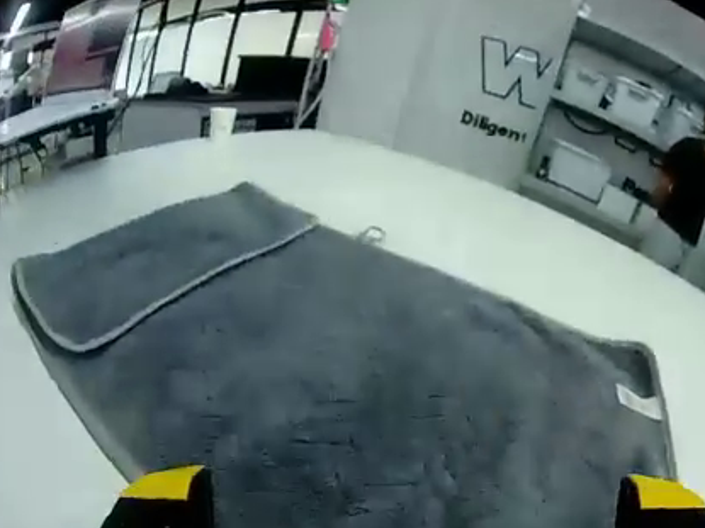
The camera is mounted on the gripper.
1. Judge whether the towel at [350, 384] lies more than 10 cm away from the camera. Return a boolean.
True
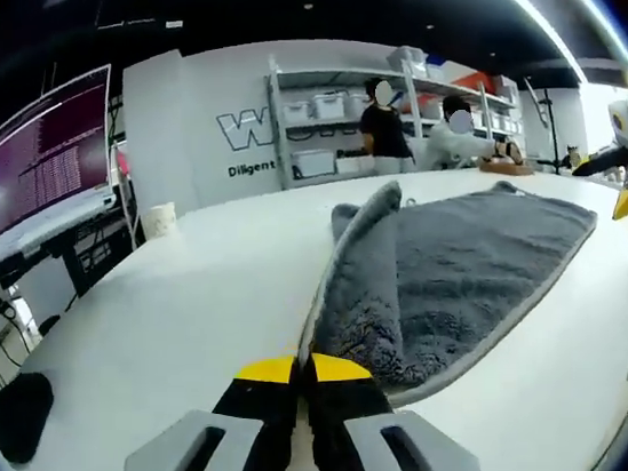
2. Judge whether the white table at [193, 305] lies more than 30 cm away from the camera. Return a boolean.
False
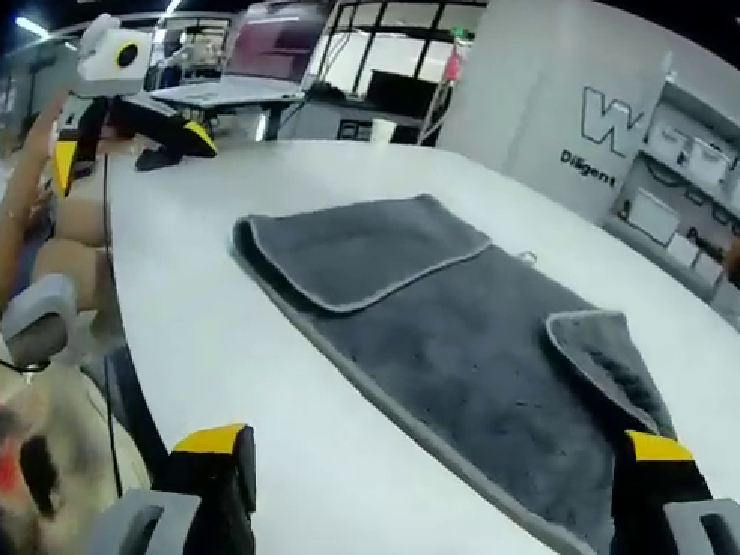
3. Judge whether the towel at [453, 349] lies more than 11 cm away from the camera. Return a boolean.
True
